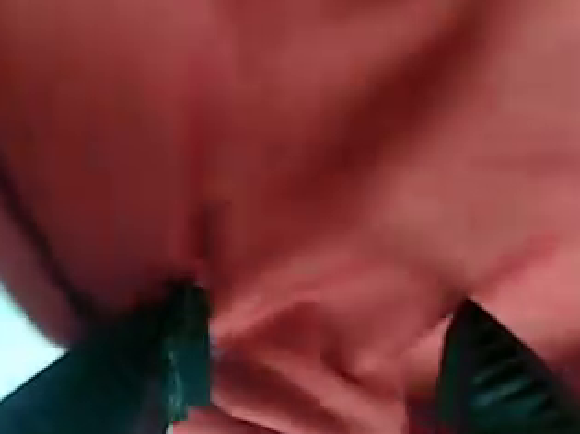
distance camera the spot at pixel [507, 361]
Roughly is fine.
About 11 cm.
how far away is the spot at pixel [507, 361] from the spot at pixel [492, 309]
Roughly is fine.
About 2 cm.
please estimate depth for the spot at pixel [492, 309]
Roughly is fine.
About 13 cm.
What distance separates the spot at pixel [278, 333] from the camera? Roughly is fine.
About 14 cm.
